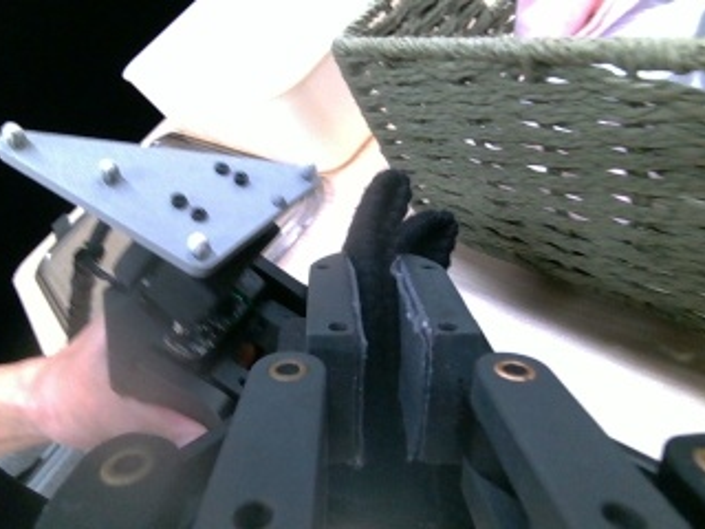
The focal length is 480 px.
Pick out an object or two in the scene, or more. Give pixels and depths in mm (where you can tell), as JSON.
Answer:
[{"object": "black knitted cloth", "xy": [382, 221]}, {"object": "olive woven basket", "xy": [611, 166], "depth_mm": 147}]

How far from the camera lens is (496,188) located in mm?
195

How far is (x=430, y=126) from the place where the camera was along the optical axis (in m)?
0.191

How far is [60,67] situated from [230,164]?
1.260 metres

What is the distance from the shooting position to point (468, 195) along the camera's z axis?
0.213 m

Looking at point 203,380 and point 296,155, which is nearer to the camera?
point 203,380

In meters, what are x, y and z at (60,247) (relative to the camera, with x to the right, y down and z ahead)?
(-0.300, -0.017, 0.475)

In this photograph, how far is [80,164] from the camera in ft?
0.430

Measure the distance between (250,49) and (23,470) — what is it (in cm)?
140.9

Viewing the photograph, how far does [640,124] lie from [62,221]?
55.1 centimetres

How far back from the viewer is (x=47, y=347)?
1.231ft

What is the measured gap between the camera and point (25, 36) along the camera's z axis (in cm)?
104.9

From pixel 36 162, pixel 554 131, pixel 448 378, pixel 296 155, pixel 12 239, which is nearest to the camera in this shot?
pixel 448 378

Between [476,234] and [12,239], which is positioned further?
[12,239]

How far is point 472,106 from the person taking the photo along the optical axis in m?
0.166

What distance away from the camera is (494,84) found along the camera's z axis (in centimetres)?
15.2

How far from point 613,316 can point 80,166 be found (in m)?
0.201

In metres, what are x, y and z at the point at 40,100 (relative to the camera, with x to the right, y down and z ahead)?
(-0.755, -0.398, 1.114)
